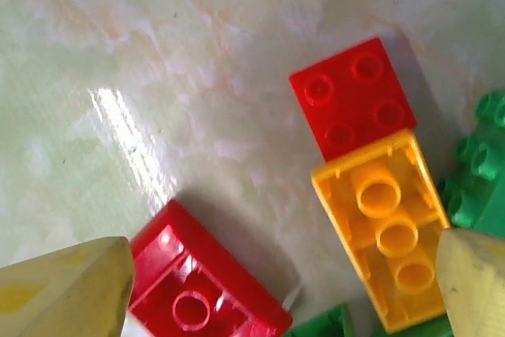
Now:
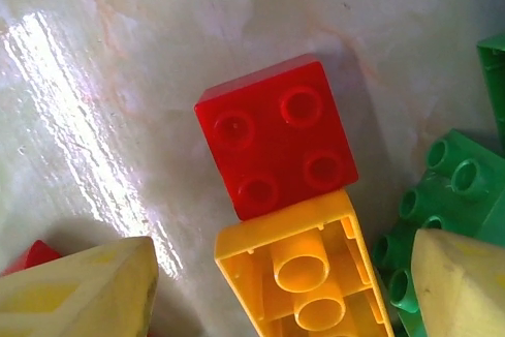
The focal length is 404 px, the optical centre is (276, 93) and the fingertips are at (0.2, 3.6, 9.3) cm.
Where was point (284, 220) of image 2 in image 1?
[361, 151]
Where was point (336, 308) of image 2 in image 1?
[409, 234]
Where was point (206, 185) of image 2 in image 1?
[295, 151]
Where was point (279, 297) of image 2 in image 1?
[362, 227]
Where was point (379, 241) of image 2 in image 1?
[439, 182]
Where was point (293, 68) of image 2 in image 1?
[360, 44]
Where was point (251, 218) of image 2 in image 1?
[334, 157]
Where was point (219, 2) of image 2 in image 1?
[298, 8]
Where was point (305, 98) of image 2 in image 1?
[370, 61]
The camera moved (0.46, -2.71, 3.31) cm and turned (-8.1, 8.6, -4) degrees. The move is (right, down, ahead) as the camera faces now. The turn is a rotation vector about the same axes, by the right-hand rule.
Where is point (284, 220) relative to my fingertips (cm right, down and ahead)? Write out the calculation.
Same point in image 1: (361, 151)
Lens distortion: small
Corrected for the turn = (361, 151) rotated by (8.1, -8.6, 4) degrees = (296, 96)
Disparity in y = 96 - 220 = -124 px
Pixels from centre = 96 - 93 = 3 px
Depth = (focal length · move down - pixels from centre · move ahead) / disparity = (404 · (-2.71) - 3 · 3.31) / (-124) = (-1094.84 - 9.93) / (-124) = -1104.77 / (-124) = 8.9 cm
Right of the camera = (x - centre x) · depth / focal length = (284 - 276) · 8.9 / 404 = 0.2 cm
Down from the camera = (y - centre y) · depth / focal length = (220 - 93) · 8.9 / 404 = 2.8 cm
From the fingertips = (right, down, depth) - fingertips = (0.2, 2.8, 8.9) - (0.2, 3.6, 9.3) = (0.0, -0.8, -0.4) cm
If I closed now, would that point be between the fingertips? yes
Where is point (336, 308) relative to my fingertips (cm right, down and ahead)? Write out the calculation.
Same point in image 1: (409, 234)
Lens distortion: small
Corrected for the turn = (409, 234) rotated by (8.1, -8.6, 4) degrees = (333, 175)
Disparity in y = 175 - 308 = -133 px
Pixels from centre = 175 - 93 = 82 px
Depth = (focal length · move down - pixels from centre · move ahead) / disparity = (404 · (-2.71) - 82 · 3.31) / (-133) = (-1094.84 - 271.42) / (-133) = -1366.26 / (-133) = 10.3 cm
Right of the camera = (x - centre x) · depth / focal length = (336 - 276) · 10.3 / 404 = 1.5 cm
Down from the camera = (y - centre y) · depth / focal length = (308 - 93) · 10.3 / 404 = 5.5 cm
From the fingertips = (right, down, depth) - fingertips = (1.5, 5.5, 10.3) - (0.2, 3.6, 9.3) = (1.3, 1.9, 1.0) cm
If I closed now, would that point be between the fingertips? no
